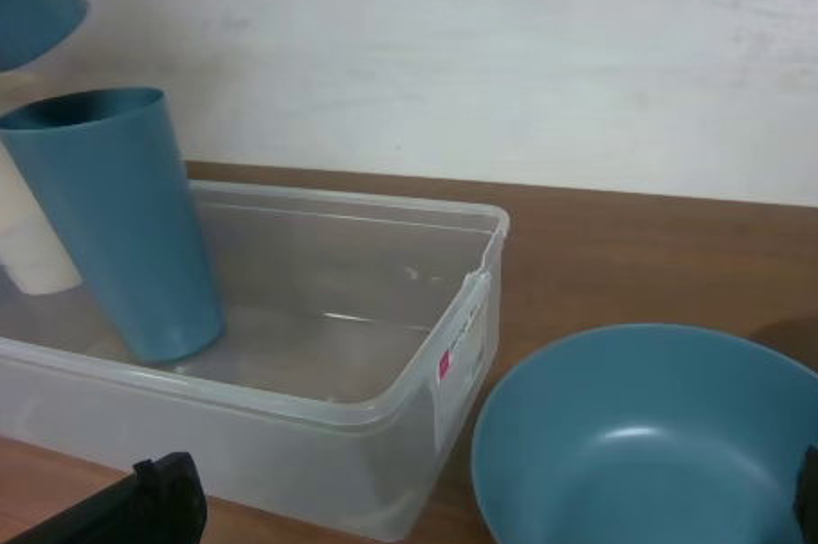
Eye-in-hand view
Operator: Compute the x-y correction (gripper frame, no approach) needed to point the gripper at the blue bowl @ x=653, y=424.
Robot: 9 centimeters to the right; 13 centimeters down
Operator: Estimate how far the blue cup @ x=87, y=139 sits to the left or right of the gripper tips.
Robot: 22 centimeters to the left
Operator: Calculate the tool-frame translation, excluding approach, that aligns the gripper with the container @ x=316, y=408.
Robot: 7 centimeters to the left; 7 centimeters down
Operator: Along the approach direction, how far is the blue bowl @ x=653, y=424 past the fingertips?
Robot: 18 centimeters
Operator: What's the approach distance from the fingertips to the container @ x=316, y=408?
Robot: 11 centimeters
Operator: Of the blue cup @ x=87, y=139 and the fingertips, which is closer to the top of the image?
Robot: The blue cup @ x=87, y=139
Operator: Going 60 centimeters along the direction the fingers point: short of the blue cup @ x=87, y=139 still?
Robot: No
